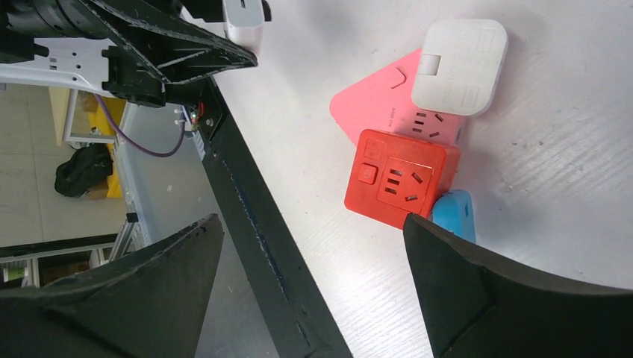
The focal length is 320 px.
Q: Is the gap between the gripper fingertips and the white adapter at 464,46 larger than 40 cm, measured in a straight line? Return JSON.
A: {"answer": false}
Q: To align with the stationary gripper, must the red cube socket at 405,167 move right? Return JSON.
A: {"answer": false}
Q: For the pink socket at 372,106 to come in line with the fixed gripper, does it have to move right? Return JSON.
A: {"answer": false}
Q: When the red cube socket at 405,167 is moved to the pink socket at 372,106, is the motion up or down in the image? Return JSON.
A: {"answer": "up"}
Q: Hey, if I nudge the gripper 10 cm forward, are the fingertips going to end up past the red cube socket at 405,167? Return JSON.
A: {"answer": true}
